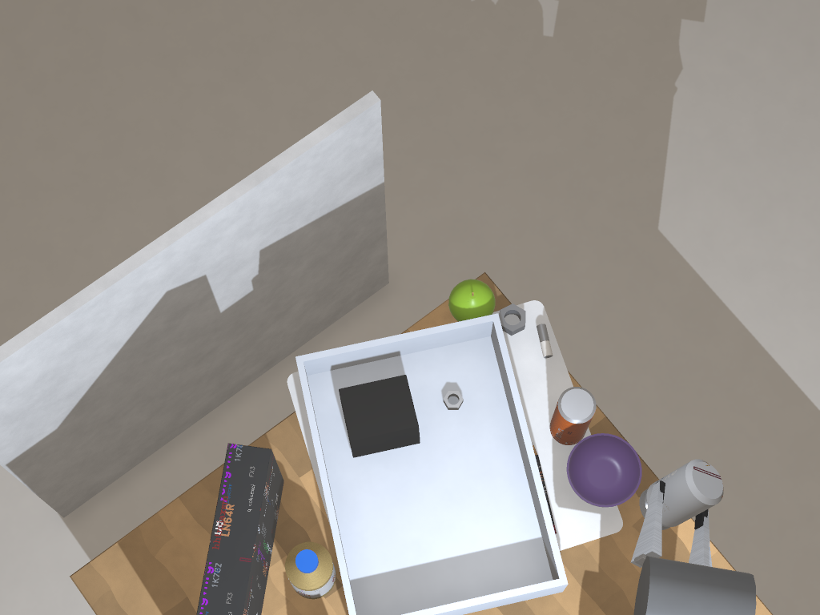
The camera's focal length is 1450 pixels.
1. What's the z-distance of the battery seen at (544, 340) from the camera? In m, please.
2.16 m
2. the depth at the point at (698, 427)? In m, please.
2.81 m
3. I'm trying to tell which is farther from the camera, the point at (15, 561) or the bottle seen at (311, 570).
the point at (15, 561)
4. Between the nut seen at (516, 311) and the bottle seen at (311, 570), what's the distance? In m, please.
0.51 m
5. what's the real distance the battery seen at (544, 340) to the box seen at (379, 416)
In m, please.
0.28 m
